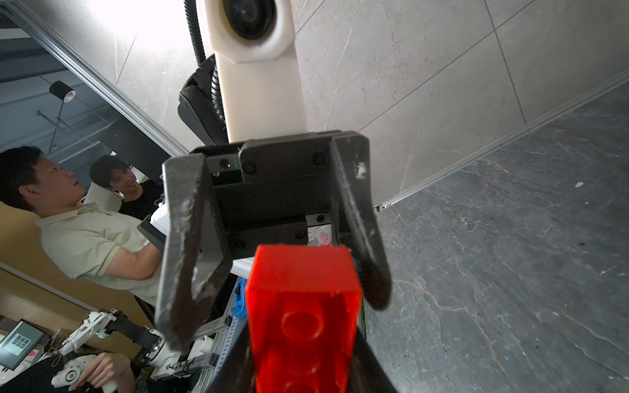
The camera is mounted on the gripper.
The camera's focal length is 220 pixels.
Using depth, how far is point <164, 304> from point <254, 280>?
0.030 m
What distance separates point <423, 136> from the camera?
0.552 m
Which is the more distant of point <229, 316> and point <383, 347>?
Point <229, 316>
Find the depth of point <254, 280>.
0.065 m
